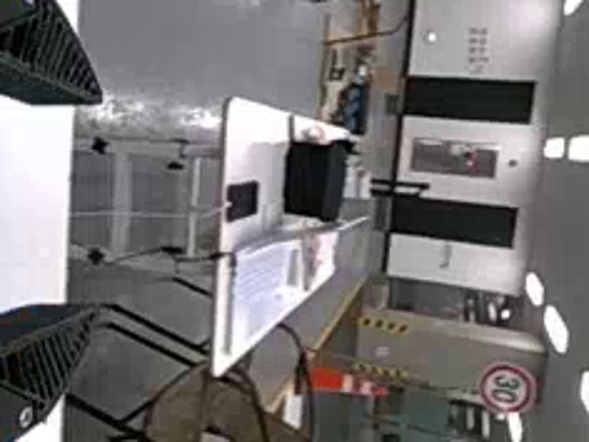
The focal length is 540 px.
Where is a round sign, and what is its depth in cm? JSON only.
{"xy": [505, 388], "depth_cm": 482.0}
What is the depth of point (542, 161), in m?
8.445
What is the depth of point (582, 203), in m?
6.134
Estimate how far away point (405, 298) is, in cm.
914.9
